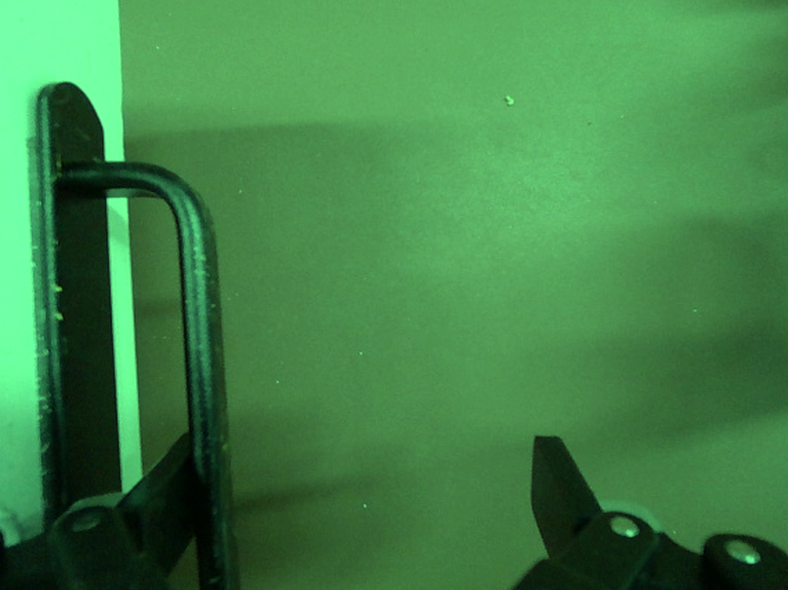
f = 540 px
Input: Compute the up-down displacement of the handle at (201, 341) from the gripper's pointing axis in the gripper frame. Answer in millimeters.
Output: 46 up
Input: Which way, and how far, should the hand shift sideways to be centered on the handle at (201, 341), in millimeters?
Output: 40 to the left
